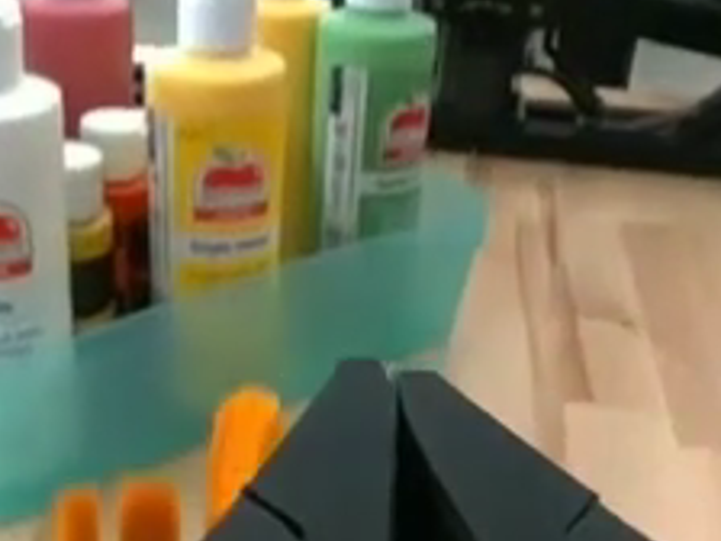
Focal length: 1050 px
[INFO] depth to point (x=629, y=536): 7 centimetres
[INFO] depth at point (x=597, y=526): 7 centimetres
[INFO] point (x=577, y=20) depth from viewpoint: 98 centimetres
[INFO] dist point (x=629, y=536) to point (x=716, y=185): 63 centimetres
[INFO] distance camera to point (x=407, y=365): 45 centimetres
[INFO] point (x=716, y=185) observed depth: 67 centimetres
